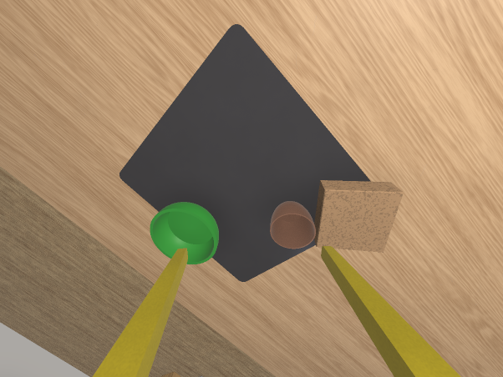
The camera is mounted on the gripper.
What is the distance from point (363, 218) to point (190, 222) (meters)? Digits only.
0.214
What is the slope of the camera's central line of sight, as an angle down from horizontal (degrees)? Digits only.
62
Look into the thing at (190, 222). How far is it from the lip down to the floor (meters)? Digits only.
0.027
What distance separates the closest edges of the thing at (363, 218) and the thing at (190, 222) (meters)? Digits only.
0.122
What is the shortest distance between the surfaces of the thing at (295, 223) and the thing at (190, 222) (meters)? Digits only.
0.070
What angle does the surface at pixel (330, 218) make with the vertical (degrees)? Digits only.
90
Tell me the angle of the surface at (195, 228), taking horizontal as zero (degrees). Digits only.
0
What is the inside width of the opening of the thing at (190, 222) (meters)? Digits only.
0.085
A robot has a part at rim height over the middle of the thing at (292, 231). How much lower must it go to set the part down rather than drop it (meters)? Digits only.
0.038
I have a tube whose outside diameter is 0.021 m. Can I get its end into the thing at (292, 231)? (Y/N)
Y.
